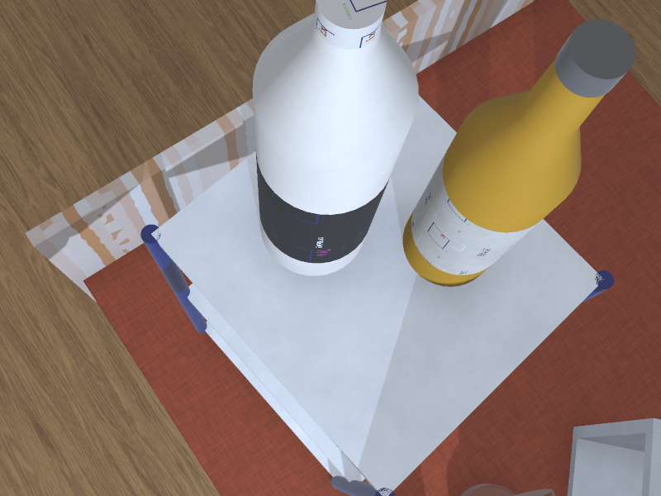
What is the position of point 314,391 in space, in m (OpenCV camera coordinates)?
(-0.013, 0.112, 0.569)

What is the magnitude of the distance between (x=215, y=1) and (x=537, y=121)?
1.74 m

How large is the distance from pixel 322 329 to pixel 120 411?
119.4cm

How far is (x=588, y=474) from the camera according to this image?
0.98m

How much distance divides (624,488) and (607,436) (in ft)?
0.40

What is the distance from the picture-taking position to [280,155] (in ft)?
1.27

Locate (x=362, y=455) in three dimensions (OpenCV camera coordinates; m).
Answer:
(0.024, 0.159, 0.559)

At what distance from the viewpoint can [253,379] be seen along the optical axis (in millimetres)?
989

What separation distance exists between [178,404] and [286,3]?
4.303 feet

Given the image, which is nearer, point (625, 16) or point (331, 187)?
point (331, 187)

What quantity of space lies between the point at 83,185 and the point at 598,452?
131.9 centimetres

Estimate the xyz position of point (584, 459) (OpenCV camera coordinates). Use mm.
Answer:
(344, 286, 989)

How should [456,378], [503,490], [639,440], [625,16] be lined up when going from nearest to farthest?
[456,378], [639,440], [503,490], [625,16]

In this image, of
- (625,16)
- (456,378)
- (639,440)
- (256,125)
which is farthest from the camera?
(625,16)

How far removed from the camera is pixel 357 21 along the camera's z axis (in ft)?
1.01

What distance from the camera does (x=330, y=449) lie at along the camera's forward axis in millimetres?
765

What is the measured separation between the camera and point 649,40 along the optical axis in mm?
2017

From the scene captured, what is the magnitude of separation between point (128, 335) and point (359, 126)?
2.408ft

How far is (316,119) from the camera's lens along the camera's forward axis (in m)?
0.35

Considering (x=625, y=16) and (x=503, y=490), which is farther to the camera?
(x=625, y=16)

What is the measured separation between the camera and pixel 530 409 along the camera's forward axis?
101.8 cm

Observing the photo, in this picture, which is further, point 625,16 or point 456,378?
point 625,16

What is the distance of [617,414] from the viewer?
102.5cm
